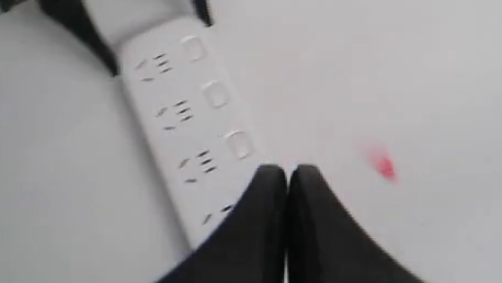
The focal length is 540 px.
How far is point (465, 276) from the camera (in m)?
0.374
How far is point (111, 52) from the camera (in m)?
0.402
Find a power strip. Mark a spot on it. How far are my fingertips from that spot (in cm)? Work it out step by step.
Where the fingertips would meet: at (287, 232), depth ≈ 12.0 cm
Power strip: at (205, 144), depth ≈ 38.0 cm
Forward = object depth − fingertip depth = 38.0 − 12.0 = 26.0 cm
Right of the fingertips ≈ -5.5 cm
Down from the fingertips ≈ 1.1 cm
Straight-line distance = √(forward² + right² + down²) = √(26.0² + (-5.5)² + 1.1²) = 26.6 cm
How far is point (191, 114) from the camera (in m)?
0.389
